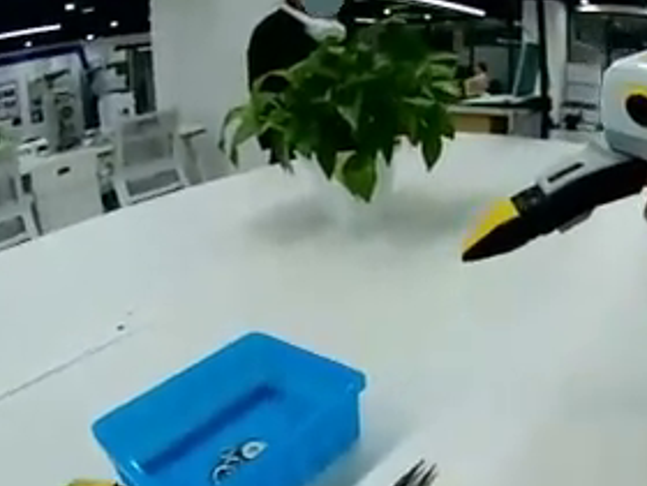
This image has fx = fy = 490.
Prompt: which of the leafy green potted plant at (352,109) and pixel (15,72) does the camera see from farther away
Response: Pixel (15,72).

Prompt: Can you measure the leafy green potted plant at (352,109) to pixel (125,177)? Round it.
Response: ~249 centimetres

Prompt: What depth does the camera see pixel (398,436) at? Round it.
Response: Pixel (398,436) sits about 34 centimetres away.

Prompt: which one closer to camera, pixel (601,429) or pixel (495,54)?
Response: Pixel (601,429), it seems.

Prompt: How far is pixel (336,406) from me, looking through this camera? Round it.
Response: Roughly 32 centimetres from the viewpoint.

Prompt: If you measured straight from pixel (398,436) to pixel (597,170) with a ruler, what would you get? Round it.
Response: I get 24 centimetres.

